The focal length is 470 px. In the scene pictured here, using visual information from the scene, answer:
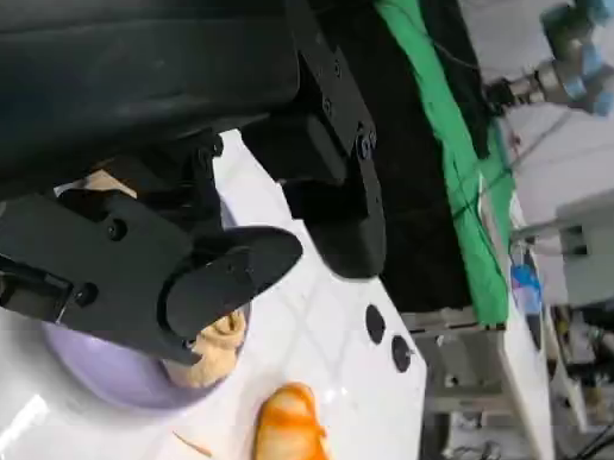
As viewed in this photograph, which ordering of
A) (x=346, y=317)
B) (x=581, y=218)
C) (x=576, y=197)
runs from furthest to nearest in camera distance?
(x=576, y=197), (x=581, y=218), (x=346, y=317)

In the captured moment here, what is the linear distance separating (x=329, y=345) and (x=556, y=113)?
4.883ft

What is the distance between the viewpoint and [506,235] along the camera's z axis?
1.212 m

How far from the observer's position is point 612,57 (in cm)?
150.3

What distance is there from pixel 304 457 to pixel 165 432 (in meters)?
0.125

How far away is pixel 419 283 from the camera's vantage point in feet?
3.401

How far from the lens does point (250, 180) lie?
20.18 inches

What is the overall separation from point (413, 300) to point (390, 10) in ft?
2.000

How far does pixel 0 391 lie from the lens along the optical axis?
0.850 feet

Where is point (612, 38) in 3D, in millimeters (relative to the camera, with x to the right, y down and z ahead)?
(989, -624, 1485)

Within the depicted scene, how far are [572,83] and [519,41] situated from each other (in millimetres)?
634

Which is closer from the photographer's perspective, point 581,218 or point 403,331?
point 403,331

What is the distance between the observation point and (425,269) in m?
1.016

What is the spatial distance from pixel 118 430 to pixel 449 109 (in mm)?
889

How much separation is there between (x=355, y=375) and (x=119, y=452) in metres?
0.333

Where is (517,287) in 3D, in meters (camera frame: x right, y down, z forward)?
(0.540, 0.147, 1.206)

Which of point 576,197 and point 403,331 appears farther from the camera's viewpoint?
point 576,197

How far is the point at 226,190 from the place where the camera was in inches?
18.61

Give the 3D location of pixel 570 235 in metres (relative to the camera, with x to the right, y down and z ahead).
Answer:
(0.738, 0.017, 1.305)

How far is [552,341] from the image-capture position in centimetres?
204.9

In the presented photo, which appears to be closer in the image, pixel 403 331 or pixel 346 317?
pixel 346 317

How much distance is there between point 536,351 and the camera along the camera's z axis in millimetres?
1265

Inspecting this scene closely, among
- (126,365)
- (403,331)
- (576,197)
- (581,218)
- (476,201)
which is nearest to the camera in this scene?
(126,365)
